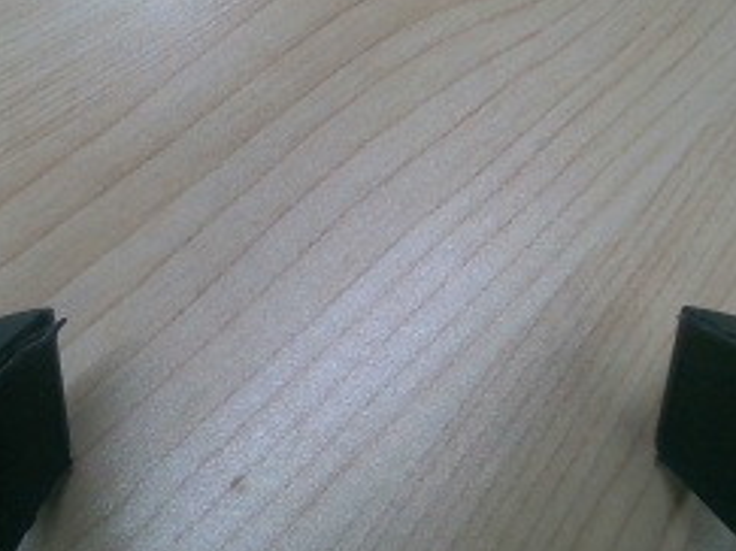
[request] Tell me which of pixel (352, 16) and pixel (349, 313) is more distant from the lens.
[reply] pixel (352, 16)
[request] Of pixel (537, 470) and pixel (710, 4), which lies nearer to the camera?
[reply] pixel (537, 470)
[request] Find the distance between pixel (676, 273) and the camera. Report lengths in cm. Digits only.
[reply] 11.9
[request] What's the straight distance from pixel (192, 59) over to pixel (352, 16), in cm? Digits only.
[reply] 3.6
